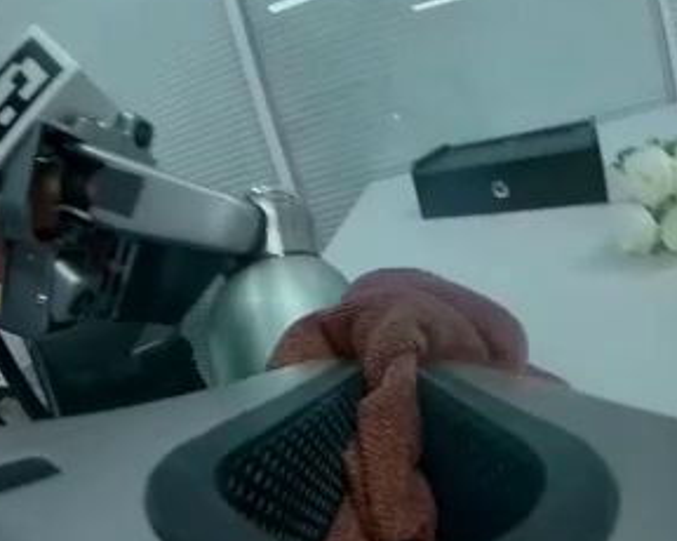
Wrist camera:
Query: What is the direct line distance between the surface at <81, 257> and the surface at <551, 88>? Give it in cm.
Result: 94.9cm.
Query: Which is farther away in this picture, the surface at <419, 455> or the surface at <551, 88>?
Result: The surface at <551, 88>.
Query: I want to know how far the surface at <208, 5> is from the camera. Give it in cm.
Result: 76.2cm.
Query: Give the depth of the surface at <81, 257> relative to the camera. Give it in cm.
Result: 18.5cm.
Query: Seen from the camera, which is farther off, the surface at <504, 252> or the surface at <640, 139>?
Result: The surface at <640, 139>.
